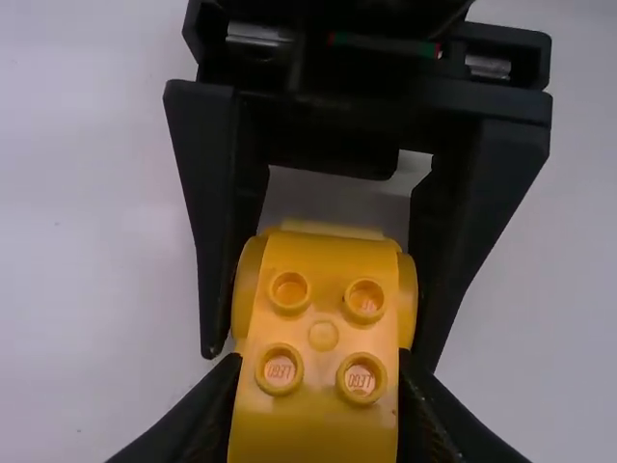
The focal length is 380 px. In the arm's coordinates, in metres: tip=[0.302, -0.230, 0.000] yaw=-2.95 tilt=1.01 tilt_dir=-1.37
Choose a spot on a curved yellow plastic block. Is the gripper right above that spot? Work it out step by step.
Curved yellow plastic block: pixel (326, 294)
Where the gripper would land: (318, 371)
Offset right in the image ≈ 0.002 m
Offset up in the image ≈ 0.014 m
Image right, in the arm's axes = (cos(yaw), sin(yaw)) = (cos(-2.95), sin(-2.95)) = (-0.982, -0.190)
Image up, in the arm's axes = (-sin(yaw), cos(yaw)) = (0.190, -0.982)
Move = offset right · image right + offset up · image up = 0.002 · (-0.982, -0.190) + 0.014 · (0.190, -0.982) = (0.001, -0.014) m
Goal = tip + move = (0.302, -0.230) + (0.001, -0.014) = (0.303, -0.244) m
Distance to move = √(0.001² + (-0.014)²) = 0.014 m
Lined up (within 0.02 m)? 0.014 < 0.02, so yes
